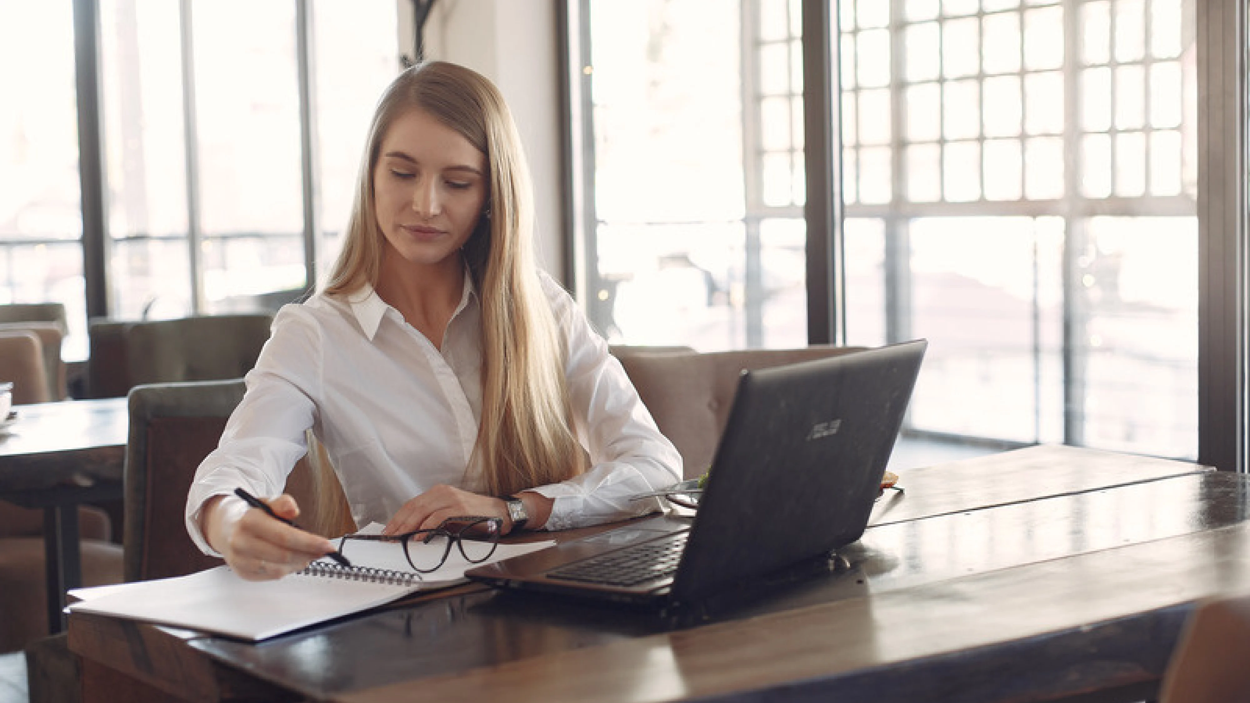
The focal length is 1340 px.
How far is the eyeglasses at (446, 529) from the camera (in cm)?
150.9
